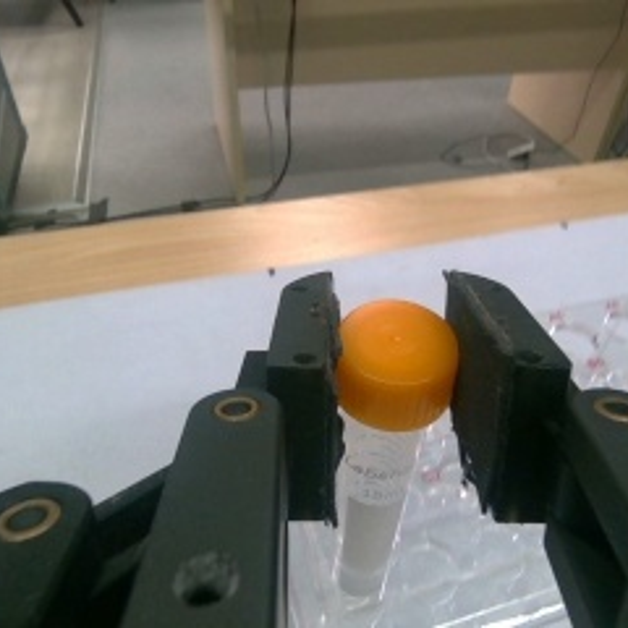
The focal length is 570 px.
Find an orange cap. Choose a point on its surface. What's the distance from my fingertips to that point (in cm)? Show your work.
Where the fingertips would meet: at (382, 324), depth: about 11.2 cm
Orange cap: at (399, 359), depth: about 9.7 cm
Forward = object depth - fingertip depth = 9.7 - 11.2 = -1.5 cm
Right of the fingertips: about 0.2 cm
Down from the fingertips: about 0.6 cm
Straight-line distance = sqrt(forward^2 + right^2 + down^2) = sqrt((-1.5)^2 + 0.2^2 + 0.6^2) = 1.6 cm
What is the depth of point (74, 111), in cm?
205.9
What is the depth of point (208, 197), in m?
1.652
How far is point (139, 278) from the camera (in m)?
0.353
